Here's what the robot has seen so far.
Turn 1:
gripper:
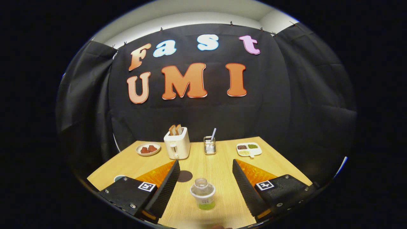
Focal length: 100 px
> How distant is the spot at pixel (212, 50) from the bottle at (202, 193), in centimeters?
97.0
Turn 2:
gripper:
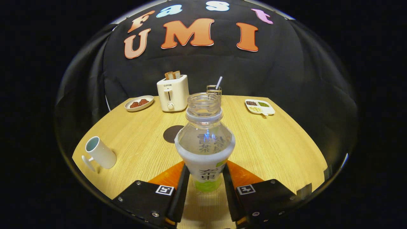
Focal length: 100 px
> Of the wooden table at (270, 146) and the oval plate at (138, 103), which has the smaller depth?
wooden table
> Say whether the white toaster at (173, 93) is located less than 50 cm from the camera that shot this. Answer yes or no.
yes
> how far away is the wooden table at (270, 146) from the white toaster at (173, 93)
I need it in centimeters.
43.8
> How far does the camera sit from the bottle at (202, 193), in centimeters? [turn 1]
18.5
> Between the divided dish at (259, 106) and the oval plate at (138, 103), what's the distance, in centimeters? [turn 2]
69.9
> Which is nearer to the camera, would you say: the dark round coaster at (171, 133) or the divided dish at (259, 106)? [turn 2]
dark round coaster
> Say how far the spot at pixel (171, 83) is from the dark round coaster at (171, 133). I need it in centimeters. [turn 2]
22.8
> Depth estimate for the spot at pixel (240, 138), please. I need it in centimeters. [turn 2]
32.8
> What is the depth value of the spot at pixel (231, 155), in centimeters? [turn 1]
59.0
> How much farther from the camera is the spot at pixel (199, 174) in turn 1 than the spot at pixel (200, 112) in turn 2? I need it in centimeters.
34.6
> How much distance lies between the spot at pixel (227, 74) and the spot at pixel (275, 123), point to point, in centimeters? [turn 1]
63.4
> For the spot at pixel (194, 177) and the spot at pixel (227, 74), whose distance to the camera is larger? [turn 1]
spot at pixel (227, 74)
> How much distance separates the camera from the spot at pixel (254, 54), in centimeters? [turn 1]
66.7
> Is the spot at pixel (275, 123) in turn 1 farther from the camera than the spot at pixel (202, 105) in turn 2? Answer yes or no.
yes
